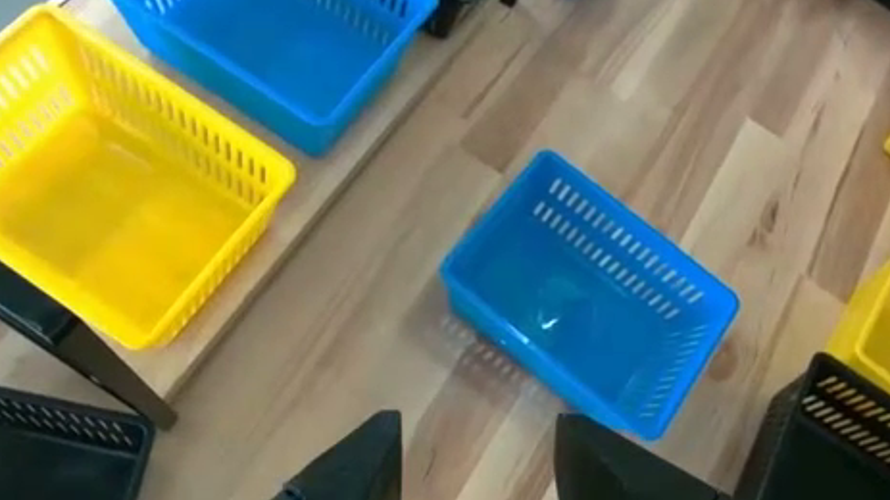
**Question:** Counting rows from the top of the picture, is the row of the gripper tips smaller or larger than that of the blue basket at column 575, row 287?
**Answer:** The row number is larger for the gripper tips.

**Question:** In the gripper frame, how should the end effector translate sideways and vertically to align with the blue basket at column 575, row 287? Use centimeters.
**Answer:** It's 8.6 centimeters to the right and 6.0 centimeters down in the gripper's frame.

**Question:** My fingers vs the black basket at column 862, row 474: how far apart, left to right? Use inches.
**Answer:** It comes to 11.2 inches to the right.

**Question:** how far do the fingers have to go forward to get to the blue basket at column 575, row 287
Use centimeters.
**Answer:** The blue basket at column 575, row 287: 31.7 centimeters.

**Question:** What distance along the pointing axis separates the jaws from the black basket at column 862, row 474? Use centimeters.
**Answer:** 27.1 centimeters along the approach axis.

